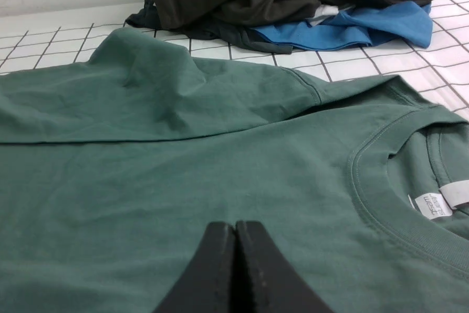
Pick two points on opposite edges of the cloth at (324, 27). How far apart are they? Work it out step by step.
Real size ~ 19.5 cm
Opposite edges: (254, 29), (432, 24)
Size in the image = sqrt((432 - 254)**2 + (29 - 24)**2) = 178 px
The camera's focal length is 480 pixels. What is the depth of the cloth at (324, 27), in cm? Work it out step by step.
Distance from the camera = focal length * real size / size in the image = 480 * 19.5 / 178 = 52.6 cm
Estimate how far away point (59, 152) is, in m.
0.42
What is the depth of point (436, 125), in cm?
37.8
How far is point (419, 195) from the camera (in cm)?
32.2
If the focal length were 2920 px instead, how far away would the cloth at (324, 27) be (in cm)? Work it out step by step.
Distance from the camera = focal length * real size / size in the image = 2920 * 19.5 / 178 = 319.9 cm
